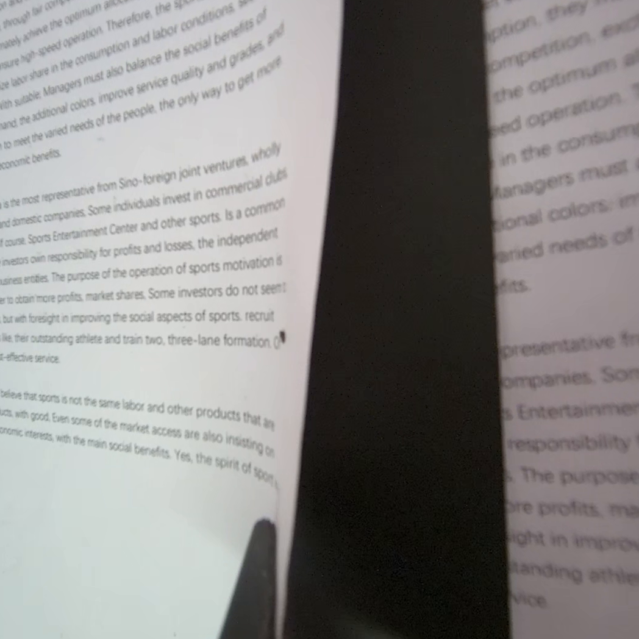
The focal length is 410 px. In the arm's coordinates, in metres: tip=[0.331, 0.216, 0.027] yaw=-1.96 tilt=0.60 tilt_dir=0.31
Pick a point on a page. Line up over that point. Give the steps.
Page: at (103, 90)
Where the gripper would land: (287, 517)
Error right in the image: about -0.061 m
Error up in the image: about 0.113 m
Image right, in the arm's axes = (cos(yaw), sin(yaw)) = (cos(-1.96), sin(-1.96)) = (-0.379, -0.925)
Image up, in the arm's axes = (-sin(yaw), cos(yaw)) = (0.925, -0.379)
Move = error right * image right + error up * image up = -0.061 * (-0.379, -0.925) + 0.113 * (0.925, -0.379) = (0.128, 0.014) m
New position = tip + move = (0.331, 0.216) + (0.128, 0.014) = (0.459, 0.230) m
Distance to move = sqrt(0.128^2 + 0.014^2) = 0.129 m
Lined up to begin with (within 0.02 m)? 0.129 >= 0.02, so no
